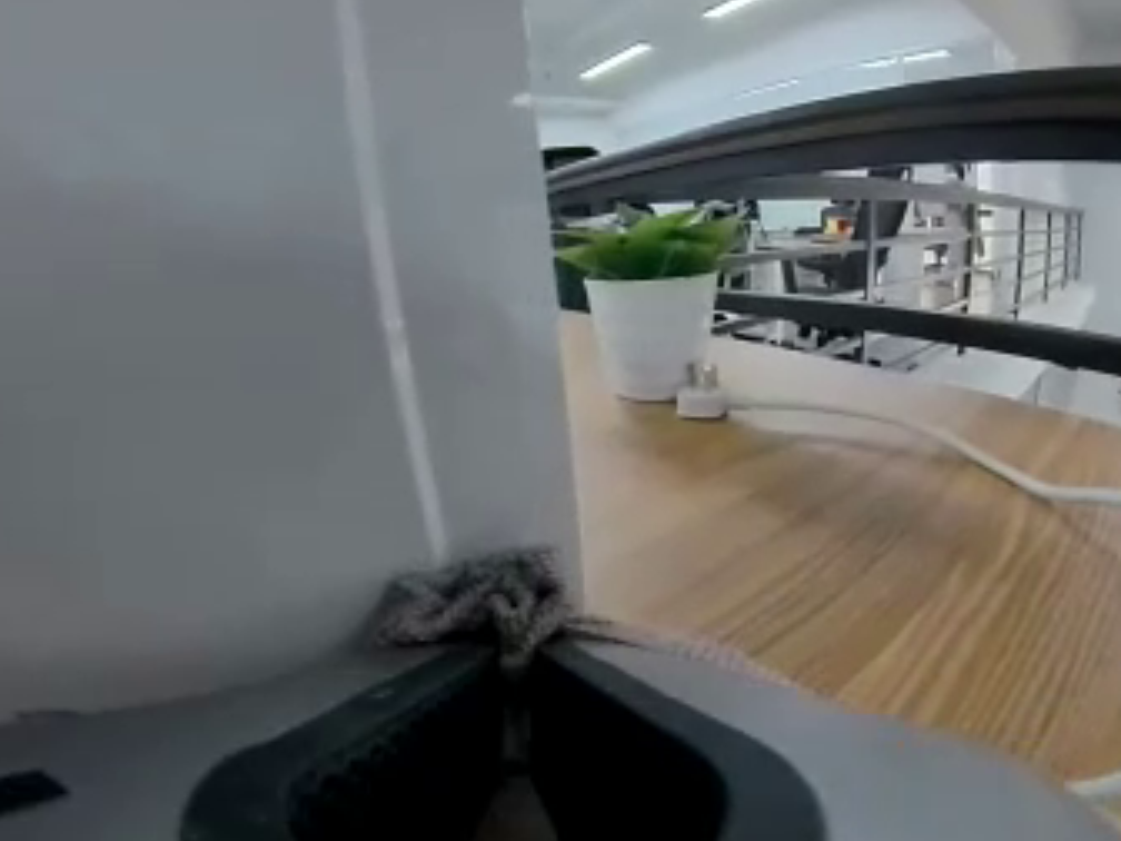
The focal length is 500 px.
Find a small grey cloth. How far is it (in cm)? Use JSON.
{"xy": [505, 599], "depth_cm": 10.9}
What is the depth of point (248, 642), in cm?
9.5
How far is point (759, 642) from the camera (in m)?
0.158
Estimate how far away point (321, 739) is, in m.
0.060
